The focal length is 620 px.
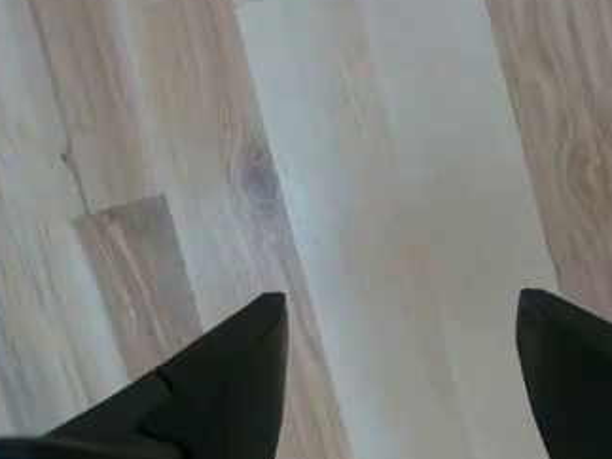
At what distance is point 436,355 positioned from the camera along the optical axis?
0.723 ft

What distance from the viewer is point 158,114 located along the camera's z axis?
0.763ft

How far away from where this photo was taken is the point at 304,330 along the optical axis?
229 millimetres

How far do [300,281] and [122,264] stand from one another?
69 millimetres

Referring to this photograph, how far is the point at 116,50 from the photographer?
0.233 metres

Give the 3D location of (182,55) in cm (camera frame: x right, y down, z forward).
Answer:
(-4.5, -6.4, 22.9)

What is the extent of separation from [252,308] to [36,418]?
19.1cm

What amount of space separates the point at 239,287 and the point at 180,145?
0.057 meters

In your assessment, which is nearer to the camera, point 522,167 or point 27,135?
point 522,167

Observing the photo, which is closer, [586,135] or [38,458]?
[38,458]

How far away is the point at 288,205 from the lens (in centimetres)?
22.6

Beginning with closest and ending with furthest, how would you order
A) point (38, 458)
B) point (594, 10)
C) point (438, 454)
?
1. point (38, 458)
2. point (594, 10)
3. point (438, 454)

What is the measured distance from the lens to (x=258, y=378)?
0.084 metres

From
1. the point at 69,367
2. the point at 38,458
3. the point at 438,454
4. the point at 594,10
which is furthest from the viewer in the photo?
the point at 69,367

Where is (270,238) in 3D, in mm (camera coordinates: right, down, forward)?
(-13, 3, 228)

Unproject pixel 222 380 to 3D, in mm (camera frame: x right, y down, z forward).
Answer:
(-10, 17, 72)

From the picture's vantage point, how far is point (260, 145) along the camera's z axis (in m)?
0.226

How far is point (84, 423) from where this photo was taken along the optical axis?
2.52 inches

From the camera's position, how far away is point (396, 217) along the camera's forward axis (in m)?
0.219

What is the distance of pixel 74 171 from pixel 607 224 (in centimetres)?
19.7

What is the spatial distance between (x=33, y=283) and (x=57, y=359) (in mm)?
31

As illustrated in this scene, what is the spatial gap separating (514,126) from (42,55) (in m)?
0.178

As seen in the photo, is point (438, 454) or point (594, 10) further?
point (438, 454)
